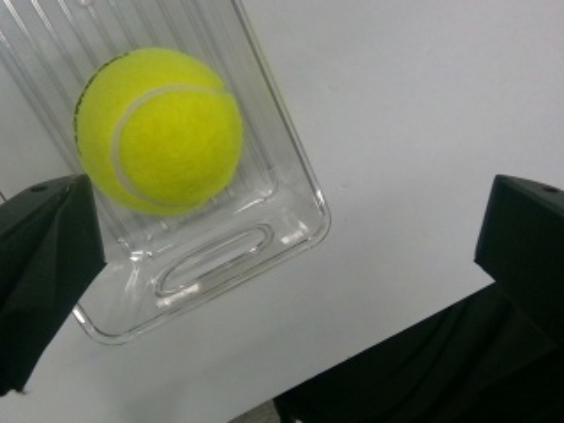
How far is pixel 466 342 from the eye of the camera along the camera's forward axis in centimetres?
33.4

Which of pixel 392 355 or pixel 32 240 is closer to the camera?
pixel 32 240

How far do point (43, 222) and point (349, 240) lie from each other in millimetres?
187

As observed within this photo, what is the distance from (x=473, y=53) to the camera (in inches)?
8.79

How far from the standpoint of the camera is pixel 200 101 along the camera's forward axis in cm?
12.9

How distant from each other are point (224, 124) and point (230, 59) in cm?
7.2

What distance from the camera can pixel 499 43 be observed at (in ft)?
0.74

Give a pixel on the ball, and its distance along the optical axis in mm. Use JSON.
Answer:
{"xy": [159, 131], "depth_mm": 126}

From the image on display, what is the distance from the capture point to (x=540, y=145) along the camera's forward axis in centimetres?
25.1

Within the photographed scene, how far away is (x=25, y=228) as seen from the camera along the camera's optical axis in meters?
0.06

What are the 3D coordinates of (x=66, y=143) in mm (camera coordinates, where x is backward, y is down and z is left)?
(-182, -33, 105)

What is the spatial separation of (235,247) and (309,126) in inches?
3.14

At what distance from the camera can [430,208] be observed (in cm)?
24.2

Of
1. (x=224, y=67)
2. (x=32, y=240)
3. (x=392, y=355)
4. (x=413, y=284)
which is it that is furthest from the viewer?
(x=392, y=355)

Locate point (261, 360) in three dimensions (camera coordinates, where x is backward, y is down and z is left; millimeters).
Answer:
(-240, 94, 13)

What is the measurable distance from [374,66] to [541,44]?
110 mm

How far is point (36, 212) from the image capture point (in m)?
0.07

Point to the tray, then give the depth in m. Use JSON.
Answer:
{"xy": [288, 207], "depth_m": 0.219}

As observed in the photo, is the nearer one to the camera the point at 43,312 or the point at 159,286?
the point at 43,312
